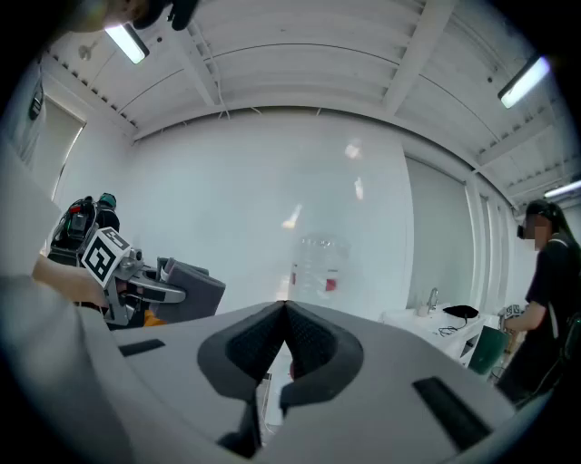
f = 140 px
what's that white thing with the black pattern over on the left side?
it's a square black-and-white marker, like a fiducial tag, attached to a handheld gripper device.
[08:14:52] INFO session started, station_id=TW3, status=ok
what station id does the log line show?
the station id is TW3.
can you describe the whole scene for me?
it's a wide fisheye view of a white-walled room with ceiling beams and strip lights, with a grey gripper filling the bottom of the frame. there's a person on the right by a white counter, and on the left an arm is near another gripper device with a patterned marker on it.
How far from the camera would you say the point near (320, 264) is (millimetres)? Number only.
571
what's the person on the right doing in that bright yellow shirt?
their shirt is actually black, and they're standing at the counter with their hands out in front of them.
